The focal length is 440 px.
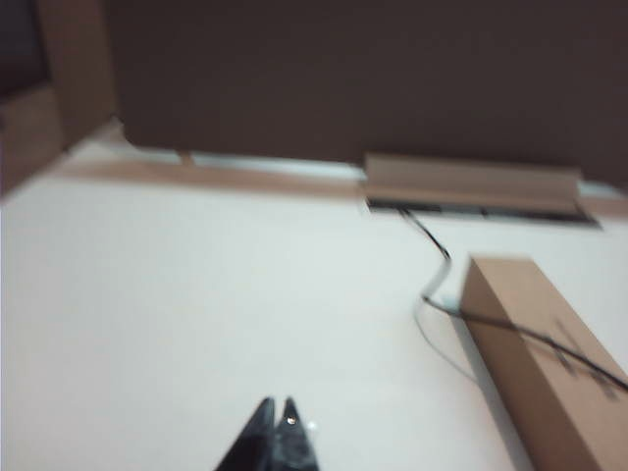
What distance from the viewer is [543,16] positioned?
2.214ft

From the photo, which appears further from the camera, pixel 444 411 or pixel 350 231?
pixel 350 231

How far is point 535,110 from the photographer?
0.751 meters

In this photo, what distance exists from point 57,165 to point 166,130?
19.0cm

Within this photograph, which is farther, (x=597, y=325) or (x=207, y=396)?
(x=597, y=325)

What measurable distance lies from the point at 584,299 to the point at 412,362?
261 millimetres

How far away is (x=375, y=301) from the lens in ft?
1.623

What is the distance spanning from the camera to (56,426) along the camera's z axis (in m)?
0.328

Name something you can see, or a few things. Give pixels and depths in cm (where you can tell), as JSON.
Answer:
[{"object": "long cardboard box", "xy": [549, 364], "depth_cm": 33.3}, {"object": "beige cable trough", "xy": [471, 181]}]

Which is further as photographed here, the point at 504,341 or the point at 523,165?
the point at 523,165

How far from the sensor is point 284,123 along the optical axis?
0.770m

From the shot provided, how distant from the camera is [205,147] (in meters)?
0.799

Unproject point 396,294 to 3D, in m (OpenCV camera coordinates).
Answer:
(0.085, 0.067, 0.510)

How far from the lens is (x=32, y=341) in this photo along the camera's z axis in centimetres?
40.0

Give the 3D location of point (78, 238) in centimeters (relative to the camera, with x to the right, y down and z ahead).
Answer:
(-30.5, 0.3, 56.1)

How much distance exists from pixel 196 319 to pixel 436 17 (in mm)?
561

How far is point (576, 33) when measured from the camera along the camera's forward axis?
2.254 ft

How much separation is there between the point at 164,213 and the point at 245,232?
0.418ft
